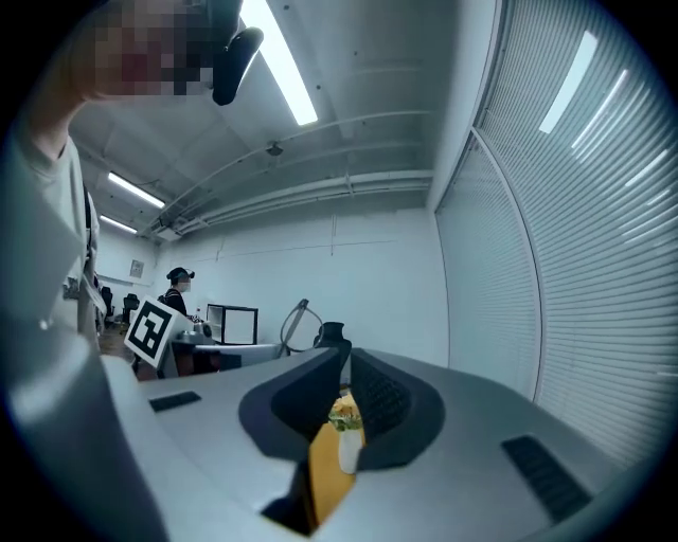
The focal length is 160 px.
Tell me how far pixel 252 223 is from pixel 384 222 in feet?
8.010

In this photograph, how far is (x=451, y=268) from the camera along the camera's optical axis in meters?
1.395

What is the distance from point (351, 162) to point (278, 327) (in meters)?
2.774

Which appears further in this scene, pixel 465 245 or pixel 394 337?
pixel 394 337

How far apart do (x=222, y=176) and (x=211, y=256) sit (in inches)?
66.68

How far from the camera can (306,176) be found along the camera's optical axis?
244.0cm

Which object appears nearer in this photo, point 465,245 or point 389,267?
point 465,245

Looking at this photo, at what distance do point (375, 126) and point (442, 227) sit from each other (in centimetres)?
168.7

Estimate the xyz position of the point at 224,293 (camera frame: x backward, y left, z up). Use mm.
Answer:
(-2492, 2199, -463)

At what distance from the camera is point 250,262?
2540mm

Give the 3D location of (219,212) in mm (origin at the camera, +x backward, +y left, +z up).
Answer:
(-2214, 2108, 951)

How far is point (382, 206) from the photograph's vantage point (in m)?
2.241

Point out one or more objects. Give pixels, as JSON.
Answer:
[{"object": "glasses", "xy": [295, 323]}]

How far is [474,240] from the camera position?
0.975m

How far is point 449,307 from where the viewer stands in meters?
1.435

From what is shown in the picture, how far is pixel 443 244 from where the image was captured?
1.581 m

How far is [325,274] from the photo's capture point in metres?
2.146

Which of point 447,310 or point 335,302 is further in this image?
point 335,302
